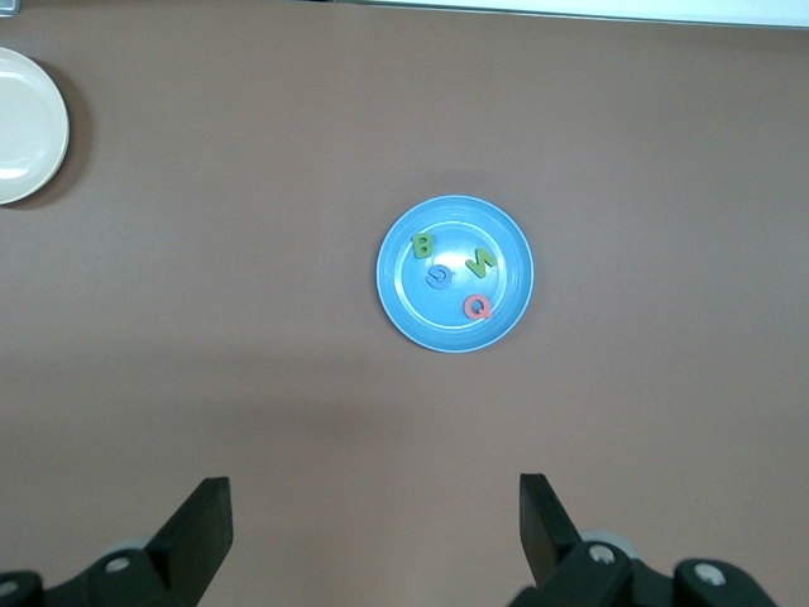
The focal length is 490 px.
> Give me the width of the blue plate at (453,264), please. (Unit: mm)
196mm
